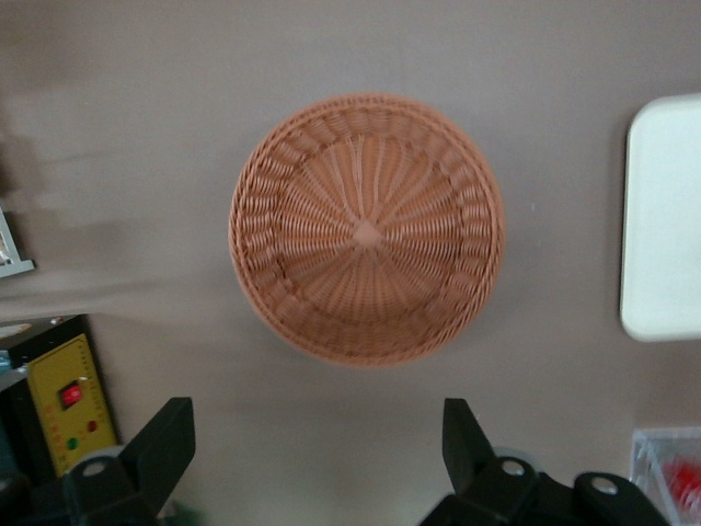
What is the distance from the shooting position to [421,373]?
0.544m

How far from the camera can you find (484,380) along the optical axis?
21.26 inches

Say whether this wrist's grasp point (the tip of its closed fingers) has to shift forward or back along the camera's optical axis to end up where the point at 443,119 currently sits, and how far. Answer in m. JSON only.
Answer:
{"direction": "forward", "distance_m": 0.258}

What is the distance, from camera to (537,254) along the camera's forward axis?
500mm

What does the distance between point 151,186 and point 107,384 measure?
0.282m

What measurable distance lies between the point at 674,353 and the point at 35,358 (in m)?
0.745

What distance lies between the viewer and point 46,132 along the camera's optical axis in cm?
51.0

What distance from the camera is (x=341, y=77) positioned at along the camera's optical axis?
47.2 cm

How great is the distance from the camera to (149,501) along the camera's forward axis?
0.116 m

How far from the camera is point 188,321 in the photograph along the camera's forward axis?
0.551 metres

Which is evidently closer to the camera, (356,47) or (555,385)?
(356,47)

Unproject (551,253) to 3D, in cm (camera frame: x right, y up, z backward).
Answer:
(23.3, 1.8, -49.9)

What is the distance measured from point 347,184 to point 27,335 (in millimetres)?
404

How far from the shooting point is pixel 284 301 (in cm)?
50.2

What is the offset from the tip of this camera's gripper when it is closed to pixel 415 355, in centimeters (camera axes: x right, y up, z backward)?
(8.1, -4.4, -30.6)

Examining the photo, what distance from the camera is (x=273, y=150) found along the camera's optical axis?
0.446 metres

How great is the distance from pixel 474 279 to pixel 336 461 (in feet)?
1.048

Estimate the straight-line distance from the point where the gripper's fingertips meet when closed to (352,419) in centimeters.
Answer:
42.9

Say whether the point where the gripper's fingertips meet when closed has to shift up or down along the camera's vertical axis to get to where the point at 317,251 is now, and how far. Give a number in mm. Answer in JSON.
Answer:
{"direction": "up", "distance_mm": 73}

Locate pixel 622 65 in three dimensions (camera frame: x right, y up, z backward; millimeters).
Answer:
(287, 217, -450)

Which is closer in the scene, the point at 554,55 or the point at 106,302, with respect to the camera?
the point at 554,55

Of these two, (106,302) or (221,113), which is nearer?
(221,113)

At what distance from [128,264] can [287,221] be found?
0.218 meters

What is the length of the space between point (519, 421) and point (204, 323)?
428 millimetres

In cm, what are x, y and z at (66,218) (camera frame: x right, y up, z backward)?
(-36.3, 6.3, -53.3)
